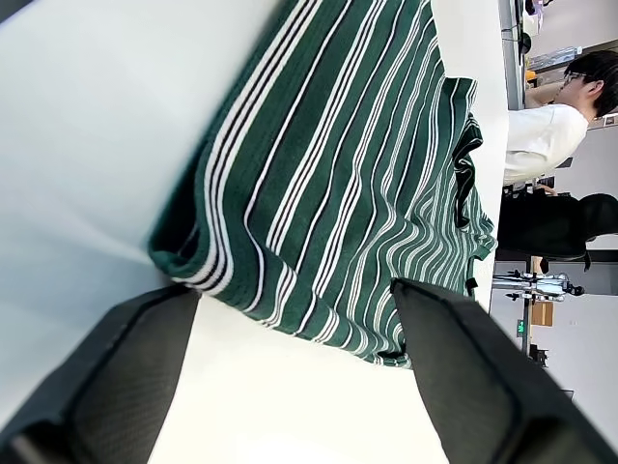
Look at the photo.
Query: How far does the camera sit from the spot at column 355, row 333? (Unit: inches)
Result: 6.7 in.
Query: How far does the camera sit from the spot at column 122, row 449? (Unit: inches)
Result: 2.4 in.
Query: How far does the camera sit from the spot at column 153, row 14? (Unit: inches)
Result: 3.4 in.
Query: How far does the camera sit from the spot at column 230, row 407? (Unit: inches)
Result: 4.7 in.
